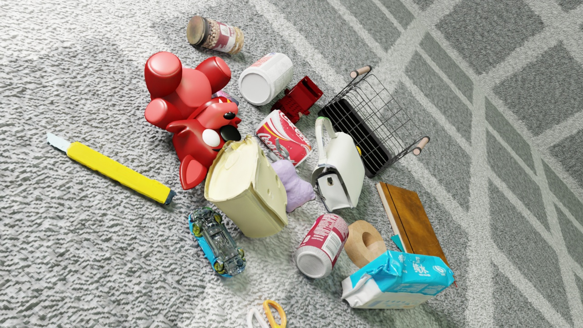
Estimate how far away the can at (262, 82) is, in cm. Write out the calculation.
Endpoints: (244, 98), (288, 56)
True span ≈ 12.5 cm
Span in the image = √((288 - 244)² + (98 - 56)²) = 61 px
Focal length ≈ 420 px
Depth = focal length · true span / span in the image = 420 · 12.5 / 61 = 86.1 cm
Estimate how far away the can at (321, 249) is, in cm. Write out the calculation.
Endpoints: (340, 216), (305, 275)
True span ≈ 11.4 cm
Span in the image = √((340 - 305)² + (275 - 216)²) = 69 px
Depth = focal length · true span / span in the image = 420 · 11.4 / 69 = 69.4 cm
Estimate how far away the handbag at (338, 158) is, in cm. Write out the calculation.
Endpoints: (330, 121), (325, 207)
True span ≈ 16.8 cm
Span in the image = √((330 - 325)² + (207 - 121)²) = 86 px
Depth = focal length · true span / span in the image = 420 · 16.8 / 86 = 82.0 cm
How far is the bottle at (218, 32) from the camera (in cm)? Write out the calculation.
Endpoints: (186, 27), (243, 44)
True span ≈ 11.9 cm
Span in the image = √((243 - 186)² + (44 - 27)²) = 59 px
Depth = focal length · true span / span in the image = 420 · 11.9 / 59 = 84.7 cm
